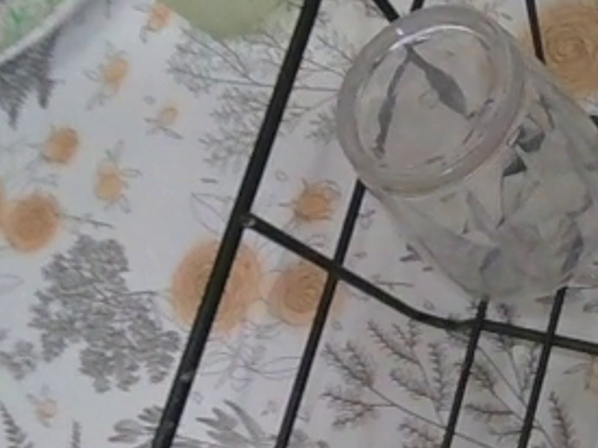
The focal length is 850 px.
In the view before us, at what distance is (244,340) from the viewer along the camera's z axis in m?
0.347

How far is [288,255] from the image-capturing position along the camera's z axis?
35.2 centimetres

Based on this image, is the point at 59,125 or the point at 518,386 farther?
the point at 59,125

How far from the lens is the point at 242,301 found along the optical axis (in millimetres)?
353

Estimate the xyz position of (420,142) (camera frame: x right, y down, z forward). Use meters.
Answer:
(0.033, -0.022, 0.230)

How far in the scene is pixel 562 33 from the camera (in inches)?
13.27

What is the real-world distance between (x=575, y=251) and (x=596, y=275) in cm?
3.4

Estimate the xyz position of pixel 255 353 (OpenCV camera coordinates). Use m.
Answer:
(-0.017, 0.052, 0.342)

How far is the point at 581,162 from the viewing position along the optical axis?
0.251 meters

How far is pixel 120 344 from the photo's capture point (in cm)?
37.0

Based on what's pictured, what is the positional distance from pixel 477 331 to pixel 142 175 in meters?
0.176

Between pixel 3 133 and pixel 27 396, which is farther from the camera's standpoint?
pixel 3 133

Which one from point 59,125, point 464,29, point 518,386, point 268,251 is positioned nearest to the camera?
point 464,29

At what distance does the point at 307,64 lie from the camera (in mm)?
381

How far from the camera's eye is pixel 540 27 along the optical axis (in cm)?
34.2

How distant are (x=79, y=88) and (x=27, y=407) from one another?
155 mm

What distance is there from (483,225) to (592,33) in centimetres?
13.3

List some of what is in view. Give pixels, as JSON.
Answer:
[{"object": "clear glass", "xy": [470, 175]}]
